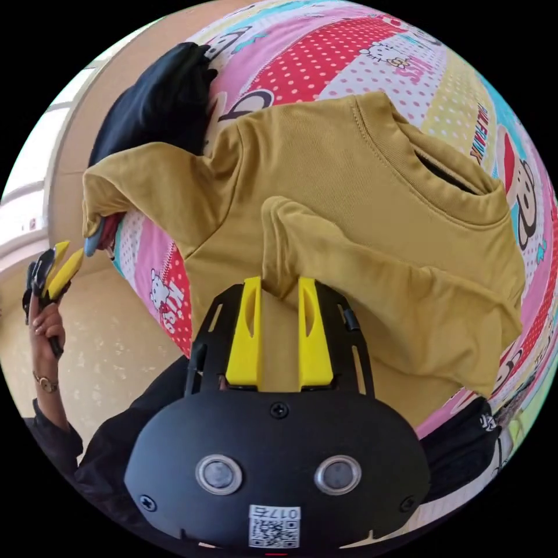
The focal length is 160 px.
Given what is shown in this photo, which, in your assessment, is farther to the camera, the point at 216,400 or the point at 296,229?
the point at 296,229

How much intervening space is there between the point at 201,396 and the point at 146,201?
0.194 metres

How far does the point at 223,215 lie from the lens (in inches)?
5.77

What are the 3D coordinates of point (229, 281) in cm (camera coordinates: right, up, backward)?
(-4.9, 0.4, -15.9)

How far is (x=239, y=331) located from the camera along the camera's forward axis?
0.256 ft

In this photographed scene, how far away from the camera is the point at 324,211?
4.31 inches

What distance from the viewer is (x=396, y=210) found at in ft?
0.281

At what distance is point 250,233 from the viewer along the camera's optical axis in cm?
14.0

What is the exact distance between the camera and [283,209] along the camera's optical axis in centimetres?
11.2

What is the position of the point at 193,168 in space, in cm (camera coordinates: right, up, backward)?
(-9.0, 12.2, -13.2)

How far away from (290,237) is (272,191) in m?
0.045

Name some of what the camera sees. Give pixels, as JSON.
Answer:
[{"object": "yellow long sleeve shirt", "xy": [349, 192]}, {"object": "colourful patterned bed sheet", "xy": [325, 58]}]

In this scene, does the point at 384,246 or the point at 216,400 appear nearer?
the point at 216,400

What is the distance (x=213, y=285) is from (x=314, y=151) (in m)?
0.158

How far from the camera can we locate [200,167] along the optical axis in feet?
0.442

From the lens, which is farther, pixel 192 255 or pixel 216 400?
pixel 192 255

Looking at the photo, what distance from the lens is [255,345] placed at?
2.83 inches

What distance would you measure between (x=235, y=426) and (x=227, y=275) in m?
0.136
